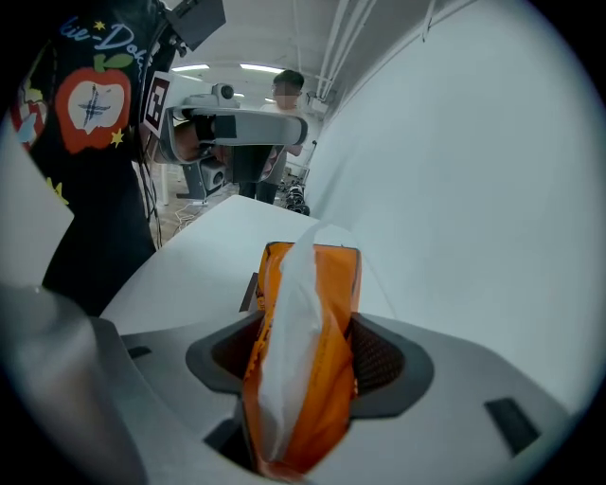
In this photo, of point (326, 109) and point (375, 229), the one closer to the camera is point (375, 229).
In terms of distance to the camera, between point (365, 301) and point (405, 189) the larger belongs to point (405, 189).
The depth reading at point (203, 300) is 21.1cm.
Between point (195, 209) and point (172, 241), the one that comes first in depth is point (172, 241).
